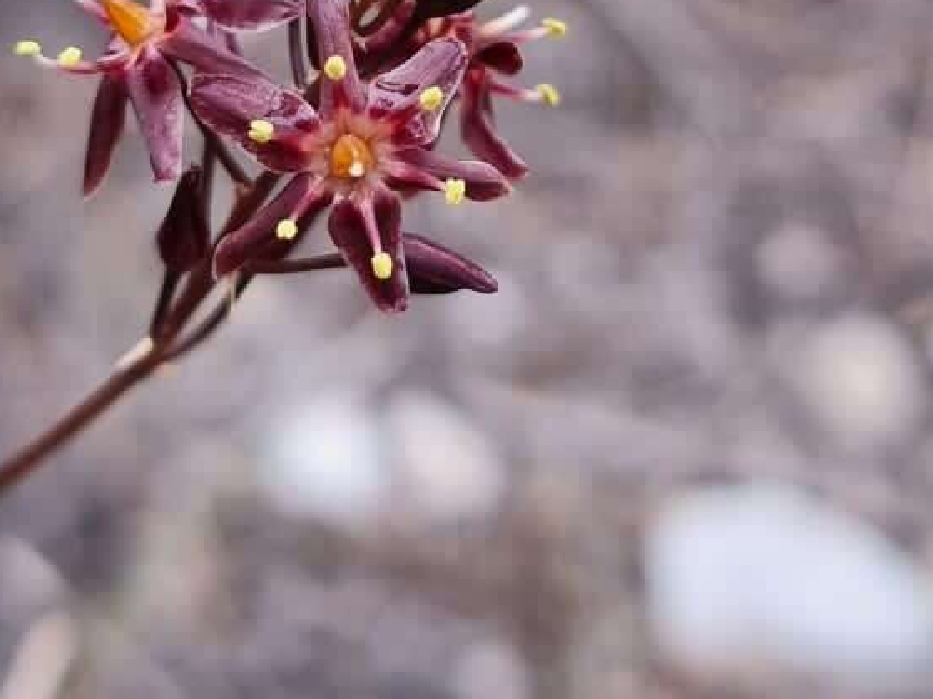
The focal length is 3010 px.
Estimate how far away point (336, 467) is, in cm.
32.7
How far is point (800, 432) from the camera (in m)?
0.342
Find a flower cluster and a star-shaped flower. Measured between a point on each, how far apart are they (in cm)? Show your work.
Flower cluster: at (335, 87), depth: about 20.3 cm
Star-shaped flower: at (345, 158), depth: about 20.2 cm
Difference across the image: about 0.5 cm
Depth difference = 20.3 - 20.2 = 0.1 cm
Total distance = sqrt(difference across the image^2 + depth difference^2) = sqrt(0.5^2 + 0.1^2) = 0.5 cm
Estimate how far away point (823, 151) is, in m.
0.371
